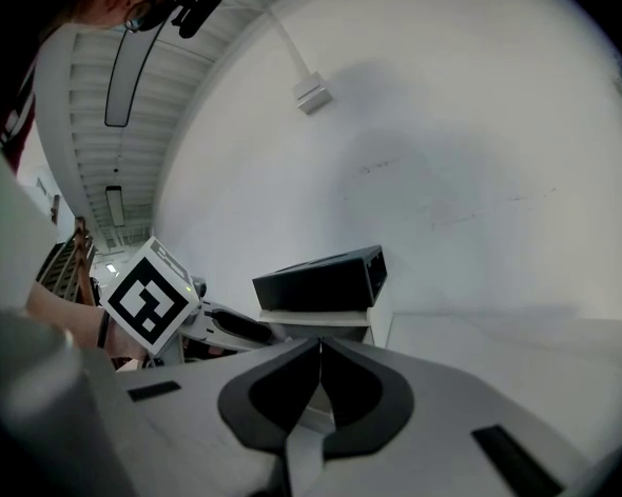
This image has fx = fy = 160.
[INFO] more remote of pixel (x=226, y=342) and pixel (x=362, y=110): Pixel (x=362, y=110).
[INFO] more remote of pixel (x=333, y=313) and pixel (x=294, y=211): Pixel (x=294, y=211).
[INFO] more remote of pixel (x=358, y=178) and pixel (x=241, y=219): Pixel (x=241, y=219).
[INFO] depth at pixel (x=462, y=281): 9in.
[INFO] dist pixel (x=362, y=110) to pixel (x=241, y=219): 20in.
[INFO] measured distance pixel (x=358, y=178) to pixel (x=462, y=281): 12in.
